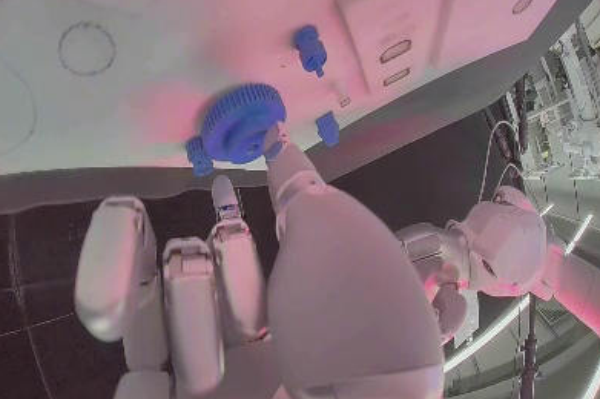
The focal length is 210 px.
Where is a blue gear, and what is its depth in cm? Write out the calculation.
Position in the image: (235, 128)
Opposite edges: (216, 159), (267, 85)
Size in pixels = √((267 - 216)² + (159 - 85)²) = 90 px
True size ≈ 5.5 cm
Depth = focal length · true size / size in pixels = 210 · 5.5 / 90 = 12.8 cm
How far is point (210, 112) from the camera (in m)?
0.120
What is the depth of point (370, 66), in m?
0.126
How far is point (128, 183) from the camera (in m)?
0.163
